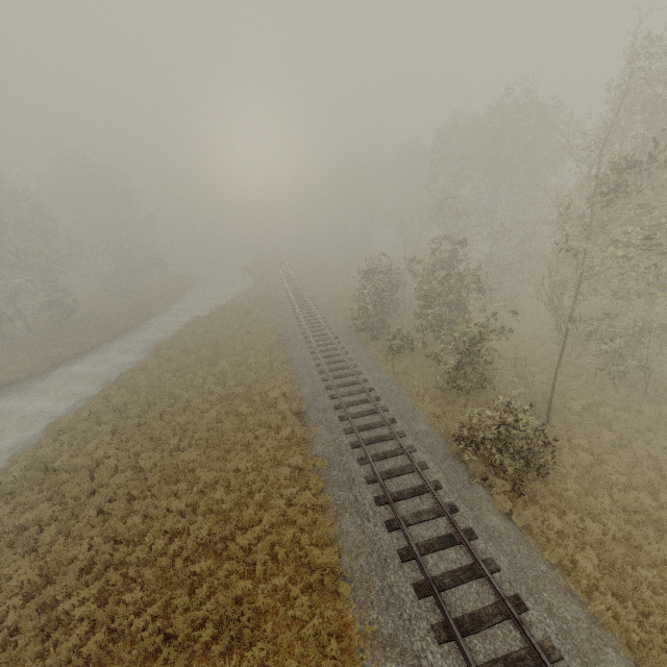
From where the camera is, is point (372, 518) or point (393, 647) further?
point (372, 518)

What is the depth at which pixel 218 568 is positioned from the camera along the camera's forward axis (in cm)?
1058

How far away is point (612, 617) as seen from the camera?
8.52 metres

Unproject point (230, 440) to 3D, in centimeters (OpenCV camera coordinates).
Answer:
(-493, 514, 1603)

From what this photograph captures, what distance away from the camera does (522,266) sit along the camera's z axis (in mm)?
28469

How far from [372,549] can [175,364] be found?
19110 millimetres

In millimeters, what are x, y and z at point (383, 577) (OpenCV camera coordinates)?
(1403, 6927, 9453)

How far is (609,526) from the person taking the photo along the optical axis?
1056 cm

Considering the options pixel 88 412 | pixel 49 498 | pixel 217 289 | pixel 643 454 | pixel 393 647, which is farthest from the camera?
pixel 217 289

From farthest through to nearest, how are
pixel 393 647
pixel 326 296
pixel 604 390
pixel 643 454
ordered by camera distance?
1. pixel 326 296
2. pixel 604 390
3. pixel 643 454
4. pixel 393 647

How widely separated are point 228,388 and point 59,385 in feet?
43.9

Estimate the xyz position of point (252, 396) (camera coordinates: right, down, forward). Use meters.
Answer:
(-4.68, 3.65, 19.33)

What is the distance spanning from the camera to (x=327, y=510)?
11.9 m

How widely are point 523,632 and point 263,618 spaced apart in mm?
6633

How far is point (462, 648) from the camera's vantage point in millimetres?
7680

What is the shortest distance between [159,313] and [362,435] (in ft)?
105

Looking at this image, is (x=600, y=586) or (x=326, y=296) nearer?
(x=600, y=586)

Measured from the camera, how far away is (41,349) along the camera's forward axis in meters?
29.5

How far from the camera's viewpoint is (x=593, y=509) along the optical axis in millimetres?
11109

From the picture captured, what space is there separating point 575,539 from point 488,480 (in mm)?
2854

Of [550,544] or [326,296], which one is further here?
[326,296]
